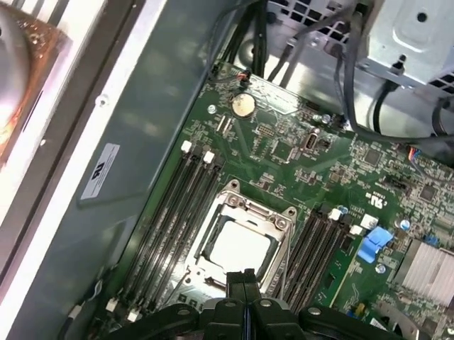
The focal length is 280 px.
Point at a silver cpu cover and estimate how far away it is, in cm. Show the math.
Position in the image: (243, 235)
Edges: (221, 286), (260, 204)
Apparent size = sqrt((260 - 221)**2 + (286 - 204)**2) = 91 px
True size ~ 7.8 cm
Distance from the camera = focal length * true size / apparent size = 280 * 7.8 / 91 = 24.0 cm
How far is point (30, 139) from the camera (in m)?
0.275
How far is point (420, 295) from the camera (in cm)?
24.0
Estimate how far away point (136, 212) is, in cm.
23.7
